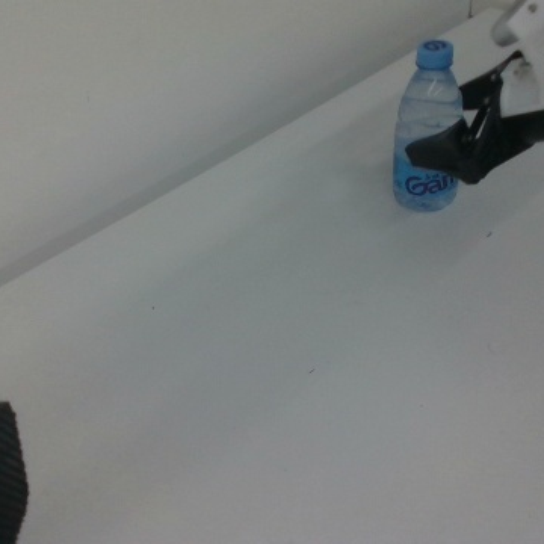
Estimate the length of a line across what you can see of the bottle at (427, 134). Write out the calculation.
True size ≈ 15.7 cm
Endpoints: (423, 210), (434, 40)
Apparent size = √((434 − 423)² + (210 − 40)²) = 170 px
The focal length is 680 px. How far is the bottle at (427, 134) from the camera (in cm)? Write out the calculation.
Distance = focal length × true size / apparent size = 680 × 15.7 / 170 = 62.8 cm
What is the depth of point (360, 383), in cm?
53.6
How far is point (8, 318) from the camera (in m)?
0.632
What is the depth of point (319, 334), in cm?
57.5
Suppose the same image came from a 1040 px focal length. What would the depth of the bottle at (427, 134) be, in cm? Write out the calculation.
Distance = focal length × true size / apparent size = 1040 × 15.7 / 170 = 96.0 cm
